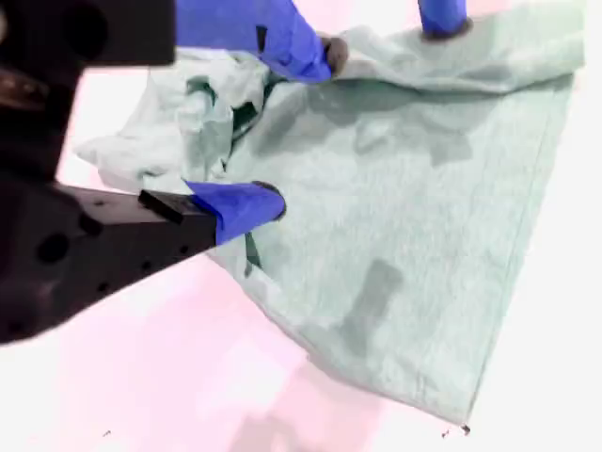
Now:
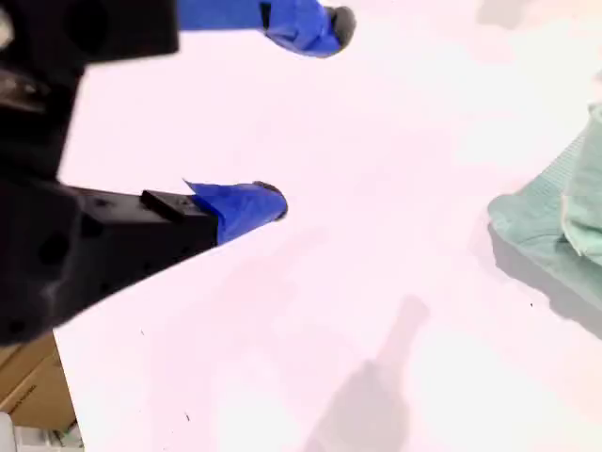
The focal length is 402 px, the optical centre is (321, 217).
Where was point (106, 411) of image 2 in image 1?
out of view
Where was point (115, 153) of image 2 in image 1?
out of view
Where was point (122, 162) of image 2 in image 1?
out of view
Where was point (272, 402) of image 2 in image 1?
[23, 438]
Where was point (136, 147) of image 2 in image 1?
out of view
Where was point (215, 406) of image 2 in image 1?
out of view
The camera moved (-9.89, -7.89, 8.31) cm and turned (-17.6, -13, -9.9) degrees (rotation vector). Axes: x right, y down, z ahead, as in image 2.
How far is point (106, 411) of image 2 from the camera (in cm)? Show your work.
In image 1: out of view, so can't triangulate
Depth by eye ~ 32.2 cm
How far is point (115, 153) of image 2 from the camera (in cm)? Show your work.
In image 1: out of view, so can't triangulate
Depth by eye ~ 44.9 cm
